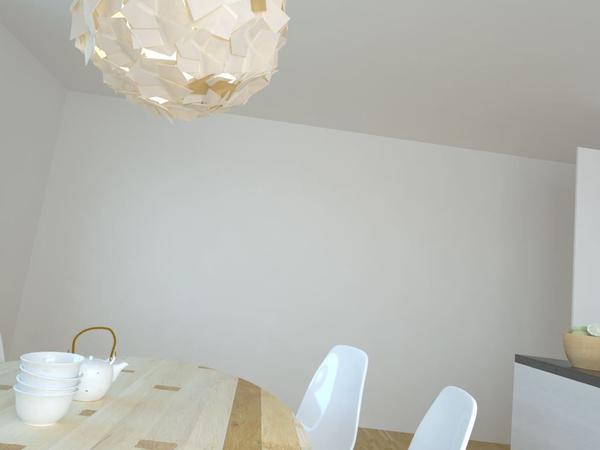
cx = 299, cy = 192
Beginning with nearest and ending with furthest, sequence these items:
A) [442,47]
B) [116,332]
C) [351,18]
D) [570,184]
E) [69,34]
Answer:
[351,18] → [442,47] → [69,34] → [116,332] → [570,184]

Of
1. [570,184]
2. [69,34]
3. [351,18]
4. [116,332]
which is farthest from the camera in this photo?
[570,184]

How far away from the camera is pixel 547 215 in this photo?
201 inches

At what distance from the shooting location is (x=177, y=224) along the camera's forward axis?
4.81 meters

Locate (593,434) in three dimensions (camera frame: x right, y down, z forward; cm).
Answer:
(111, 91, 196)

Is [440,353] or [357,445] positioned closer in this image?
[357,445]

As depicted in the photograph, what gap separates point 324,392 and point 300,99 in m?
2.63

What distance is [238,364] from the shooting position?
15.2 feet

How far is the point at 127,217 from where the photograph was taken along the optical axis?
4784mm

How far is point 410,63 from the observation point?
348cm

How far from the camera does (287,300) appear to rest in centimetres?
476

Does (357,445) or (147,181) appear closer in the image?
(357,445)

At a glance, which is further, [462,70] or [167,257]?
[167,257]

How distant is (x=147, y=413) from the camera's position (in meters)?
1.49

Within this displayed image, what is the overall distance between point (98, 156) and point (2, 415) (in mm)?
3844

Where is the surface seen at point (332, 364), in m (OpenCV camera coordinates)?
(0.15, 0.82, 2.46)

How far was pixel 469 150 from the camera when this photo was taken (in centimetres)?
515

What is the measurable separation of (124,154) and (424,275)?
10.0ft

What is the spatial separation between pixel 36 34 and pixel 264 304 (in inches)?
113

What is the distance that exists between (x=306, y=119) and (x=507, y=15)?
7.84 ft

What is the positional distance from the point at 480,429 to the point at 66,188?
14.3ft

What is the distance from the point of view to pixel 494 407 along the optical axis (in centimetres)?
474

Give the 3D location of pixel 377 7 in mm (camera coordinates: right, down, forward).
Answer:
(425, -1021, 2864)
